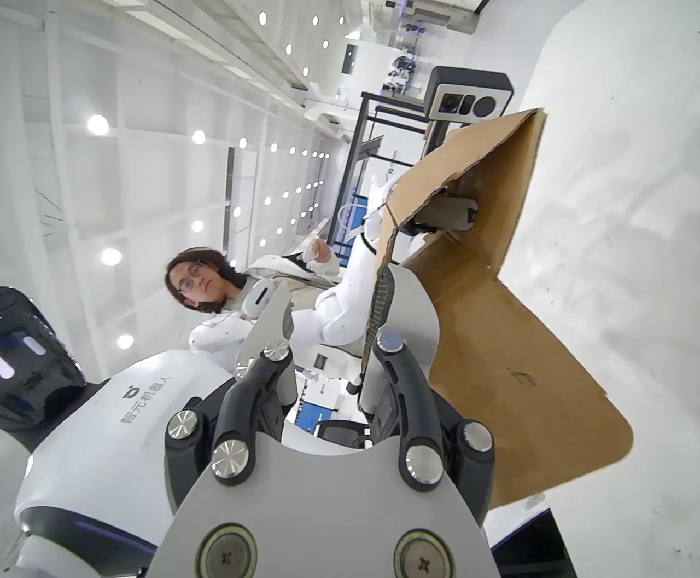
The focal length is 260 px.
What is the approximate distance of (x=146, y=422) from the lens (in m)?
0.327

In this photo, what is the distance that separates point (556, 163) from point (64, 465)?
2.520 ft

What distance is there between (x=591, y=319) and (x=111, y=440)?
569mm

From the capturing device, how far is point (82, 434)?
1.030 ft

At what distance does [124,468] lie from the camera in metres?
0.285

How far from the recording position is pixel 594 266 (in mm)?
273

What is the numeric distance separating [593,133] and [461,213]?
27.0 centimetres

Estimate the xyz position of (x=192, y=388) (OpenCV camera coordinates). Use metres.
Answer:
(-0.211, 0.155, 0.383)

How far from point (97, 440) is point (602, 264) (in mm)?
621

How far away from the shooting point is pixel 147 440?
0.310m

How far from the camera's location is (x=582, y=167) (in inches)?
12.55

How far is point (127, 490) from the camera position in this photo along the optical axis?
0.890 ft

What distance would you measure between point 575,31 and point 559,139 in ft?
0.646

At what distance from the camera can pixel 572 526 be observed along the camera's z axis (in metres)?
0.213

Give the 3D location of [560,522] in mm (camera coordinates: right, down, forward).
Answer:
(218, 231, 226)

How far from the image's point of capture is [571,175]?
33.7cm

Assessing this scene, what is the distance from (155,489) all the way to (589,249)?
0.562m

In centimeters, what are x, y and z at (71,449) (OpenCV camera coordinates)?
(-32.3, 20.2, 29.9)
